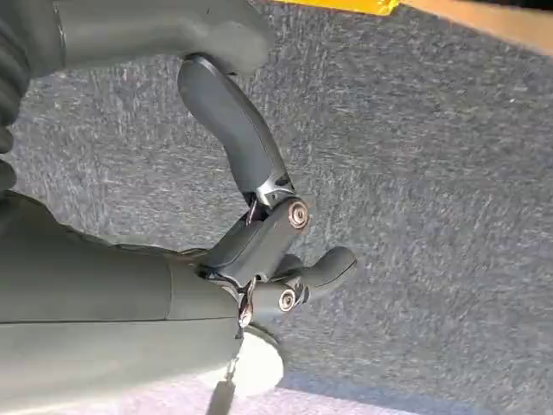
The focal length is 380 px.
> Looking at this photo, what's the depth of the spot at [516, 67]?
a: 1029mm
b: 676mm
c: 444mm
b
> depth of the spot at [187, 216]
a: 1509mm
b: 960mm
b
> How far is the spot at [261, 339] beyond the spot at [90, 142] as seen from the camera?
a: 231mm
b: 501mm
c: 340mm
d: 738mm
a
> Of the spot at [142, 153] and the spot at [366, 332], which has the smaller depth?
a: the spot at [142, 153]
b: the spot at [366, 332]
a
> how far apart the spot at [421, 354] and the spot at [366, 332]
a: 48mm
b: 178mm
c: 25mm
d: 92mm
b
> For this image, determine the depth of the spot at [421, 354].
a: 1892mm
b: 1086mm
b
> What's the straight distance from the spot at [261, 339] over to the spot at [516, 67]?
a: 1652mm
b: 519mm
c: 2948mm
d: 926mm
d
